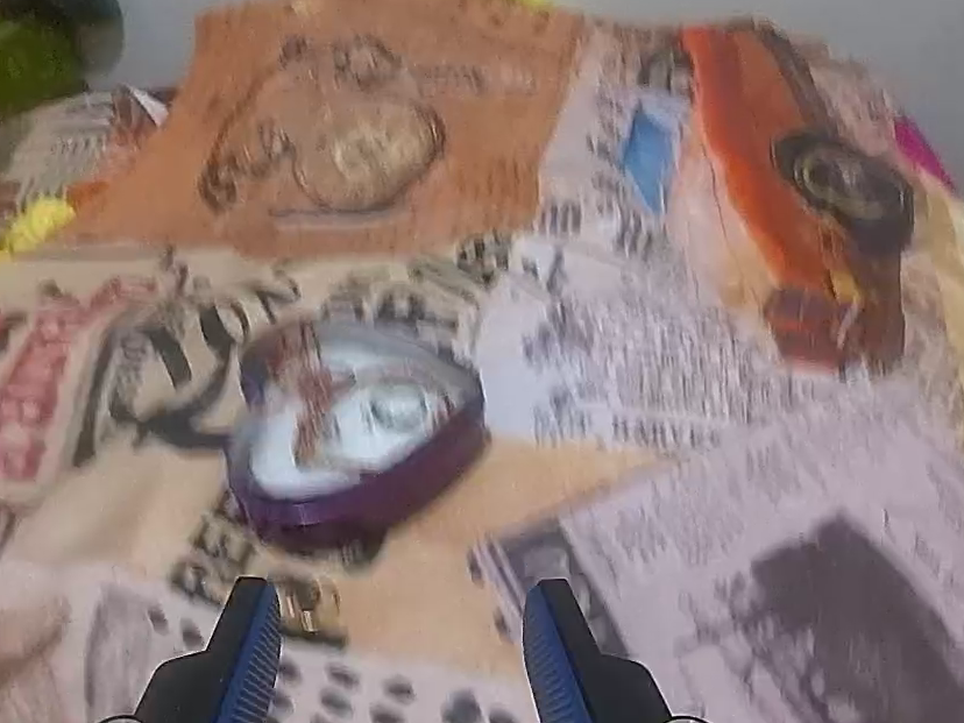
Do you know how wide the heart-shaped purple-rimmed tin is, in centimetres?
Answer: 9.0
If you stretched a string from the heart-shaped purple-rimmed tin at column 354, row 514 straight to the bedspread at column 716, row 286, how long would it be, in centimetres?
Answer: 33.5
